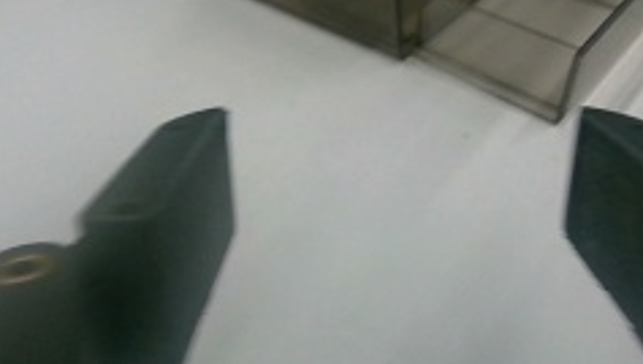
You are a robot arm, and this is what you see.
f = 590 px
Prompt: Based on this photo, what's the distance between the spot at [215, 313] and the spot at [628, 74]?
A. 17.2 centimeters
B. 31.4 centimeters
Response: A

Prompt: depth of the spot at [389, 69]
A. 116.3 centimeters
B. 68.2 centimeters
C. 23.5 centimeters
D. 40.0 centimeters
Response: C

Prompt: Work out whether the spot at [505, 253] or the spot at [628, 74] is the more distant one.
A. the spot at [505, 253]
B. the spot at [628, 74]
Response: B

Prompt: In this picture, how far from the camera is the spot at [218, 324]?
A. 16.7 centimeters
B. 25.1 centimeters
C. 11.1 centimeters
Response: A

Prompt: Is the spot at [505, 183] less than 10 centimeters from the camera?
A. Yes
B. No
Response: B

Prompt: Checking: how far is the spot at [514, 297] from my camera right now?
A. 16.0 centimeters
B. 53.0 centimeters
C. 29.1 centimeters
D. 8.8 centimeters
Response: A

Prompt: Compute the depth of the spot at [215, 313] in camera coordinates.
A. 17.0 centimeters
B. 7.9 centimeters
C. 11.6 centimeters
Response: A

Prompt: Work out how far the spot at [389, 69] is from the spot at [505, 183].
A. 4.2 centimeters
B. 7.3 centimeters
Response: B

